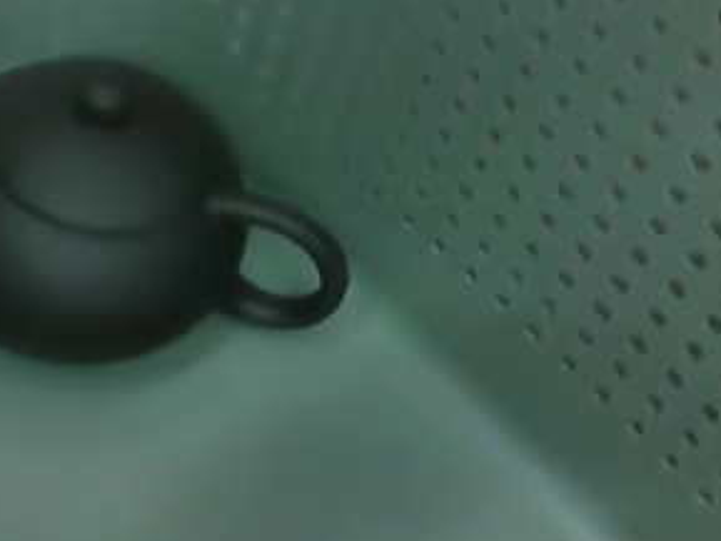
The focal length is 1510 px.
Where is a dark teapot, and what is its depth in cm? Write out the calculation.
Location: (78, 215)
Opposite edges: (110, 62), (129, 356)
Size in pixels = sqrt((129 - 110)^2 + (356 - 62)^2) = 295 px
Actual size: about 6.8 cm
Distance = focal length * actual size / size in pixels = 1510 * 6.8 / 295 = 34.8 cm
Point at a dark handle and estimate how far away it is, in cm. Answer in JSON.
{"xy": [278, 312], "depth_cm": 36.6}
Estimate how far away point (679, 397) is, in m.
0.319
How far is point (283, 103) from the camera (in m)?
0.378
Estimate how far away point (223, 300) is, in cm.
36.3
